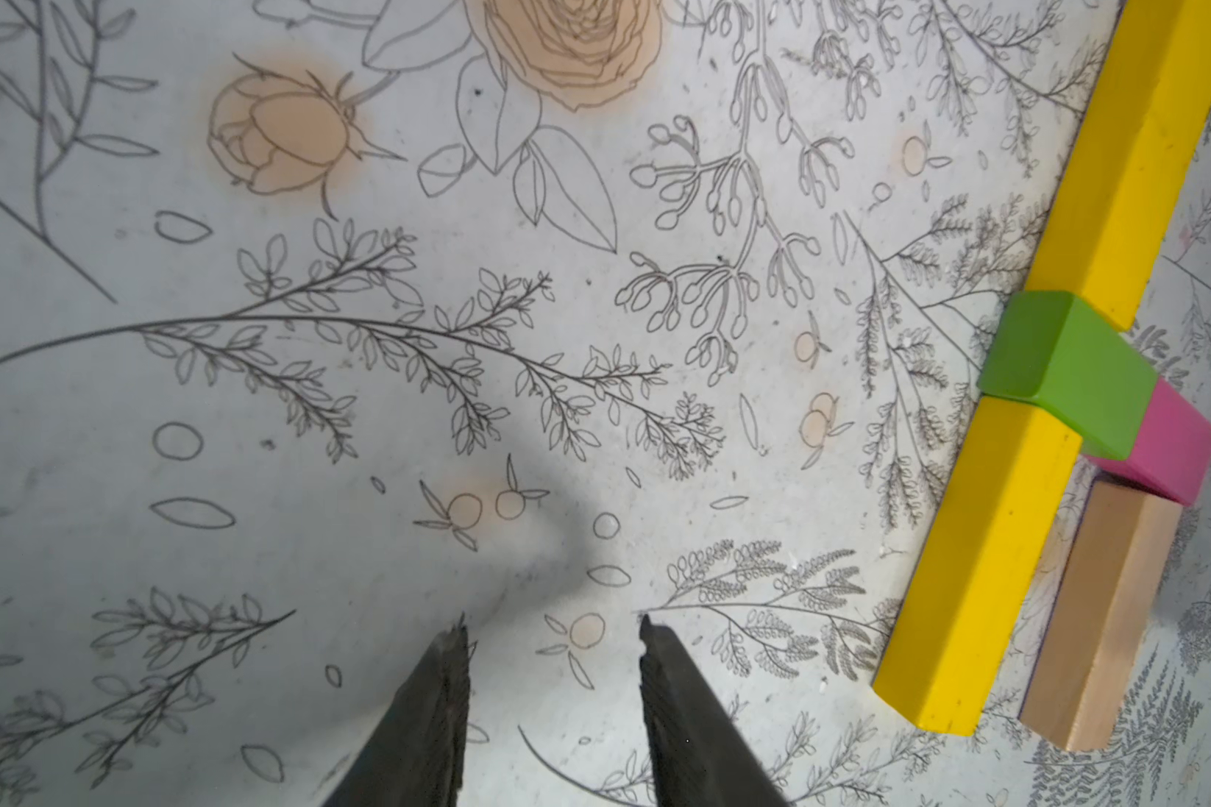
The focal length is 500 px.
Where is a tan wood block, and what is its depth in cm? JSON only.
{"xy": [1070, 710], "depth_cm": 17.5}
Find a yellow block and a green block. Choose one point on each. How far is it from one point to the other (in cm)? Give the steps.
Yellow block: pixel (1011, 474), depth ≈ 13.7 cm
Green block: pixel (1060, 363), depth ≈ 13.6 cm
Offset across the image ≈ 3.2 cm
Depth offset = 13.7 - 13.6 = 0.1 cm
Total distance = √(offset across the image² + depth offset²) = √(3.2² + 0.1²) = 3.2 cm
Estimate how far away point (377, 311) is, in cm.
8.5
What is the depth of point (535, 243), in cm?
9.3
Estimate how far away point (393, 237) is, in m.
0.08
